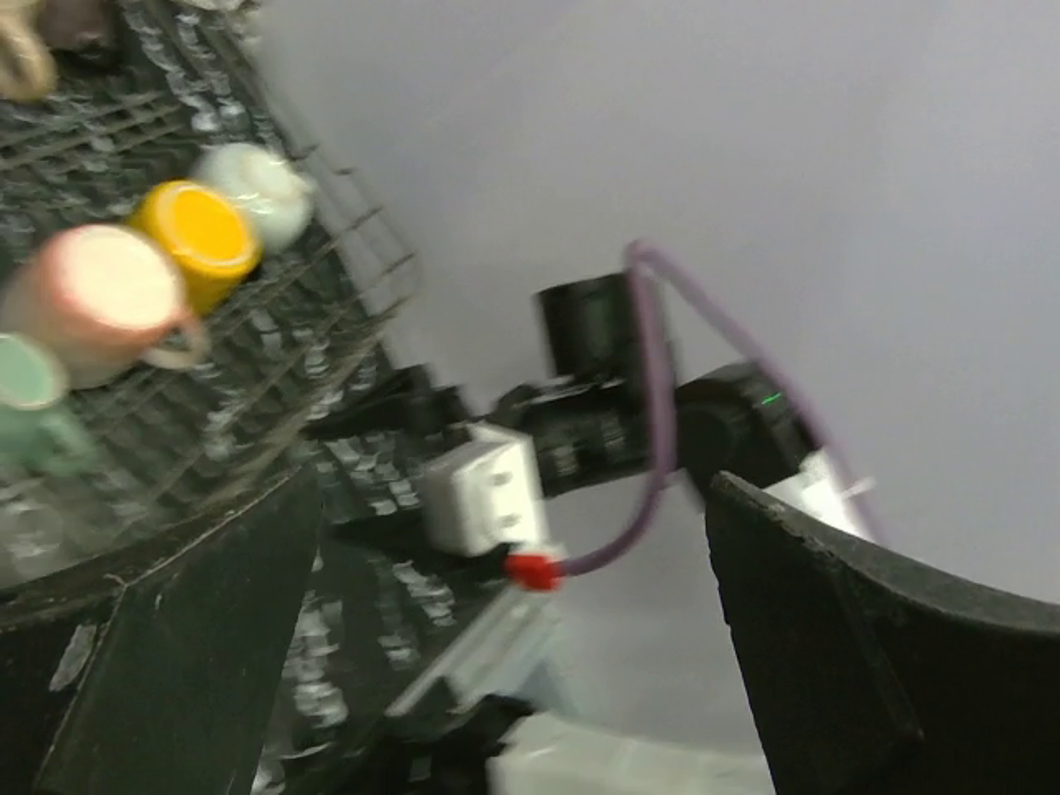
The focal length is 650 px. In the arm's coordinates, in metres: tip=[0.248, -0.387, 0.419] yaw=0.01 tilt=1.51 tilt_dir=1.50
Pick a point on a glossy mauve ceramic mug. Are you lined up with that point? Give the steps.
Glossy mauve ceramic mug: at (96, 297)
Where the gripper would land if lowered vertically: left of the picture
Gap right in the picture ~ -0.041 m (measured in the arm's xy plane; from this camera angle, the point appears right of the landing spot)
Gap up in the picture ~ 0.205 m
Picture right, in the arm's axes = (cos(yaw), sin(yaw)) = (cos(0.01), sin(0.01)) = (1.000, 0.010)
Picture up, in the arm's axes = (-sin(yaw), cos(yaw)) = (-0.010, 1.000)
Move = gap right * picture right + gap up * picture up = -0.041 * (1.000, 0.010) + 0.205 * (-0.010, 1.000) = (-0.043, 0.205) m
Target = tip + move = (0.248, -0.387) + (-0.043, 0.205) = (0.205, -0.182) m
Length of the move = sqrt((-0.043)**2 + 0.205**2) = 0.209 m
Lined up (within 0.02 m)? 0.209 >= 0.02, so no
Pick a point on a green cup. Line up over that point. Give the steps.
Green cup: at (42, 434)
Where the gripper would land if lowered vertically: left of the picture
Gap right in the picture ~ -0.028 m (measured in the arm's xy plane; from this camera angle, the point appears right of the landing spot)
Gap up in the picture ~ 0.129 m
Picture right, in the arm's axes = (cos(yaw), sin(yaw)) = (cos(0.01), sin(0.01)) = (1.000, 0.010)
Picture up, in the arm's axes = (-sin(yaw), cos(yaw)) = (-0.010, 1.000)
Move = gap right * picture right + gap up * picture up = -0.028 * (1.000, 0.010) + 0.129 * (-0.010, 1.000) = (-0.029, 0.129) m
Target = tip + move = (0.248, -0.387) + (-0.029, 0.129) = (0.219, -0.258) m
Length of the move = sqrt((-0.029)**2 + 0.129**2) = 0.132 m
Lined up before moving (within 0.02 m)? 0.132 >= 0.02, so no
